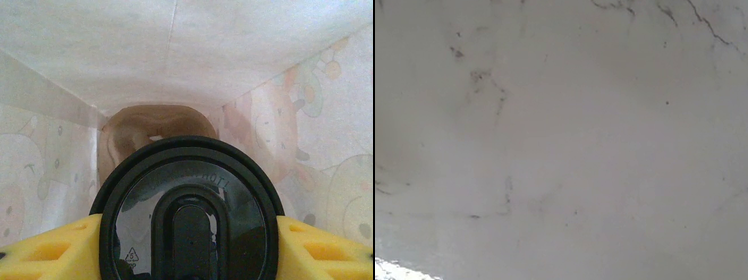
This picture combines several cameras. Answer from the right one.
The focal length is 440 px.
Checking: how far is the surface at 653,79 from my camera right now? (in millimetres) 136 millimetres
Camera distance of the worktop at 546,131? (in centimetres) 12.8 centimetres
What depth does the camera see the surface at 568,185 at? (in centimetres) 13.7 centimetres
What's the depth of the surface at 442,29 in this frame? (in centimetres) 10.9 centimetres
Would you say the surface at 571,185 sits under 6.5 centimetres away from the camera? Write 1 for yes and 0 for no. 0
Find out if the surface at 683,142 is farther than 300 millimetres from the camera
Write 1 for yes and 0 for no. 0
